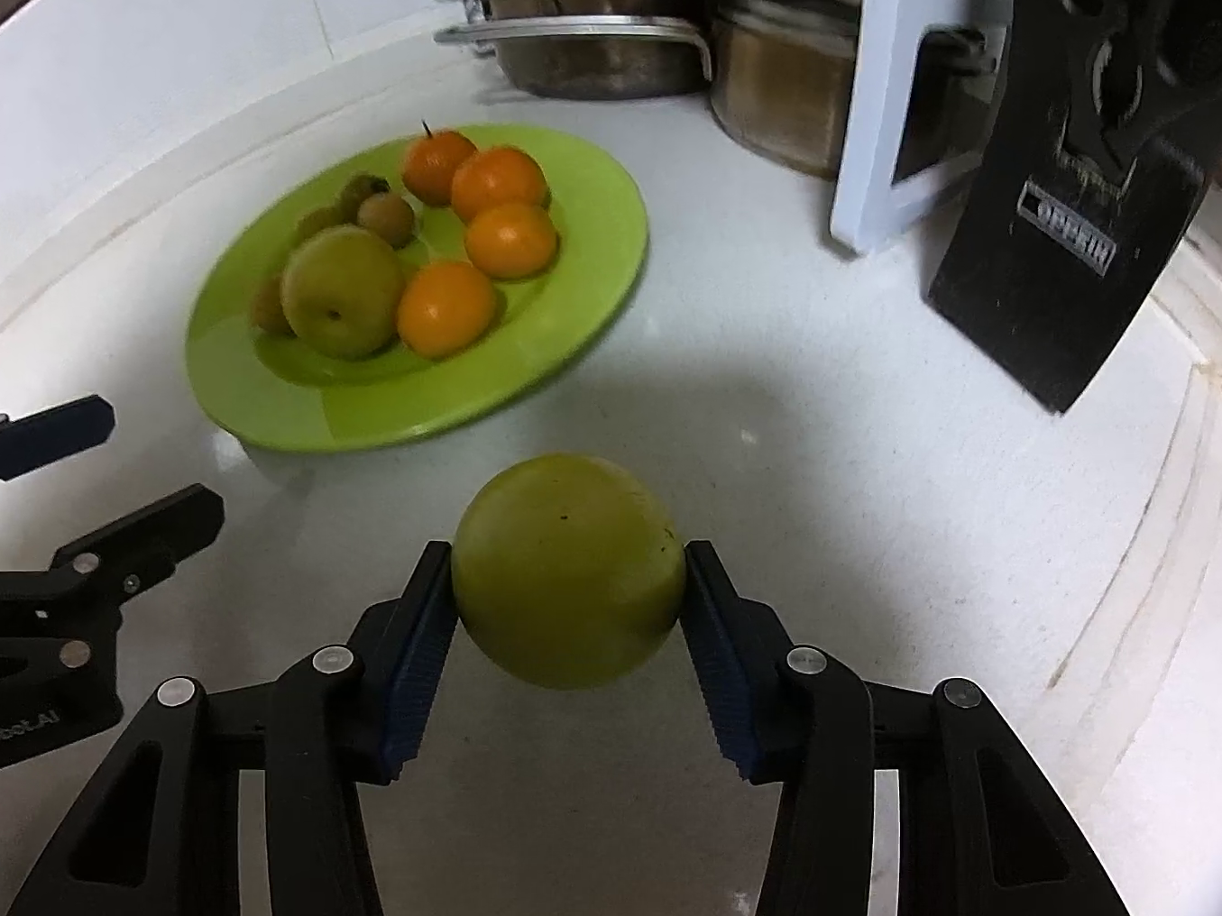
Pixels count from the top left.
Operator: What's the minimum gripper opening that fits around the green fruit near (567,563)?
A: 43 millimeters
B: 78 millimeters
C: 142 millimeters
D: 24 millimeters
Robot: A
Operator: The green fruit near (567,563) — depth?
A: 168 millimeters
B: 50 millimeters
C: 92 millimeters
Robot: C
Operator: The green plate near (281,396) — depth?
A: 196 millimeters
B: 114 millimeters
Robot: A
